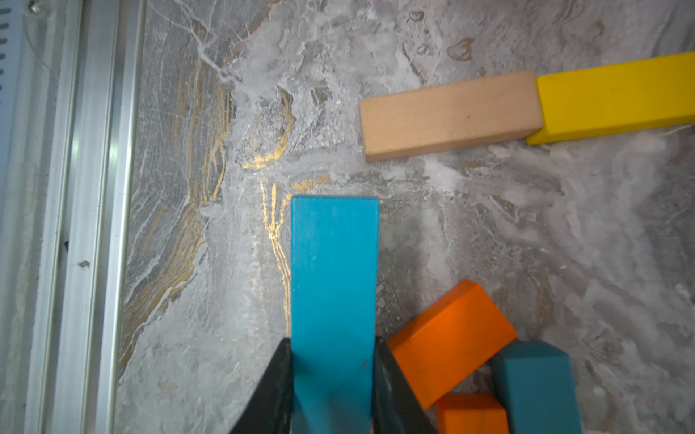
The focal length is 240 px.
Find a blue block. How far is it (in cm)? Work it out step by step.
Location: (334, 223)
Edges: (291, 315), (375, 315)
Size in pixels = 375 - 291 = 84 px
Real size ~ 2.9 cm
Depth = focal length * real size / size in pixels = 240 * 2.9 / 84 = 8.3 cm
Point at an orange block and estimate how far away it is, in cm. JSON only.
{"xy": [462, 330], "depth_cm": 11.3}
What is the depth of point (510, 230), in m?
0.132
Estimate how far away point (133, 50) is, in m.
0.164
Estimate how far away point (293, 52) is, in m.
0.153
